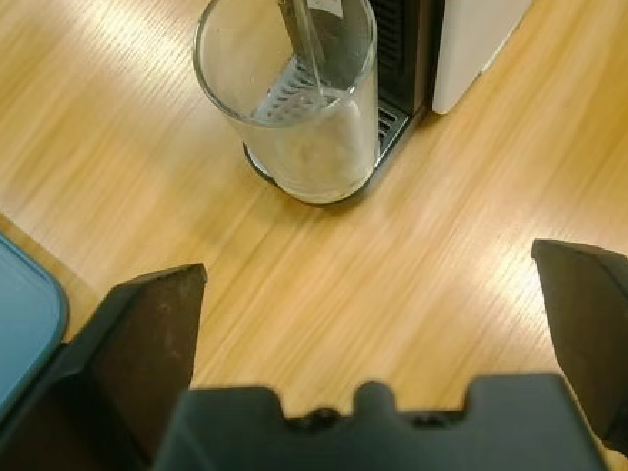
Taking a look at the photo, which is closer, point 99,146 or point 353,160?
point 353,160

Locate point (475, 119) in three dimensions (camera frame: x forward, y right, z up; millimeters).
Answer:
(271, 103, 74)

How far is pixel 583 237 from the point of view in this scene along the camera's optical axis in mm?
235

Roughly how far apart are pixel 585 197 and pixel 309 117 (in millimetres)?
180

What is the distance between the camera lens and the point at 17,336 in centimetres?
27.6

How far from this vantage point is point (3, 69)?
35.2 centimetres

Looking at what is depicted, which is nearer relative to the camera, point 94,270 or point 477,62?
point 477,62

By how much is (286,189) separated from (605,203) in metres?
0.189

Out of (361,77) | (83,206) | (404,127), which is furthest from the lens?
(83,206)

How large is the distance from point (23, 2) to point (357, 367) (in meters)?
0.373

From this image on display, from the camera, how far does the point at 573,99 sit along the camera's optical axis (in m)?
0.264

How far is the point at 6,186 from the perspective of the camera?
318 millimetres

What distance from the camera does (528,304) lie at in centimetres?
22.9

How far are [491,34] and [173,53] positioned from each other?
213mm

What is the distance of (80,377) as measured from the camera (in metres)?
0.077

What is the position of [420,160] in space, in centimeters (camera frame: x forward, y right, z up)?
(26.9, 6.7, 4.7)

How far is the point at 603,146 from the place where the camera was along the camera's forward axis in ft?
0.821
